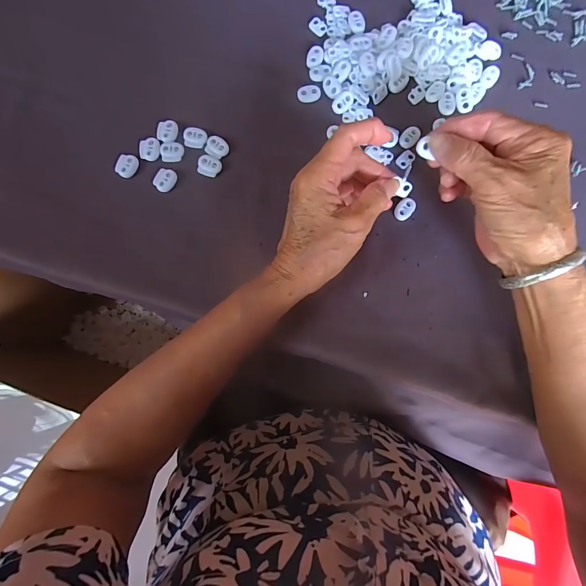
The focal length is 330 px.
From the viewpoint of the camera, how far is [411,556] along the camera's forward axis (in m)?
0.207

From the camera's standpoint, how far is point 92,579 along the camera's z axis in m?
0.178

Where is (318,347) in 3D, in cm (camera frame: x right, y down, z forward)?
(2.2, 4.8, 29.3)

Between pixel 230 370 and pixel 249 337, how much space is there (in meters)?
0.032

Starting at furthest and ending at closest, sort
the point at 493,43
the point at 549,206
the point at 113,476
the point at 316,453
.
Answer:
the point at 493,43
the point at 316,453
the point at 113,476
the point at 549,206

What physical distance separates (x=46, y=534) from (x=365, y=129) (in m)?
0.324

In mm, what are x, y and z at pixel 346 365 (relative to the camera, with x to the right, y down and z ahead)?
(48, 65, 295)

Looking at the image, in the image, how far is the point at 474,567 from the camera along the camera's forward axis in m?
0.268

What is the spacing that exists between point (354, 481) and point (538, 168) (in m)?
0.267

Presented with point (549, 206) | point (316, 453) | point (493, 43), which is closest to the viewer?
point (549, 206)

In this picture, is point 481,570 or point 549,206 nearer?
point 549,206

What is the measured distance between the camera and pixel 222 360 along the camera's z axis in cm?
25.3

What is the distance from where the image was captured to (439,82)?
319mm

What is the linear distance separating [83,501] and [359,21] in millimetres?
476

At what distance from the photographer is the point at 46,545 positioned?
18.3 cm

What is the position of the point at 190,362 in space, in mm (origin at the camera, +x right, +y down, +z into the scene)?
(-78, 53, 250)

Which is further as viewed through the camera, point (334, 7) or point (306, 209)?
point (334, 7)

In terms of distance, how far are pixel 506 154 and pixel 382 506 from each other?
0.278 m

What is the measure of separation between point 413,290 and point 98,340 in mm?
807

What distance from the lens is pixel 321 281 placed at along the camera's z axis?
0.807ft

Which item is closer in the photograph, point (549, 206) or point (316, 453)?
point (549, 206)

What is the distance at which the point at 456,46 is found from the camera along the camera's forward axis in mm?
318

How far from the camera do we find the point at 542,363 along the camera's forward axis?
25.4cm
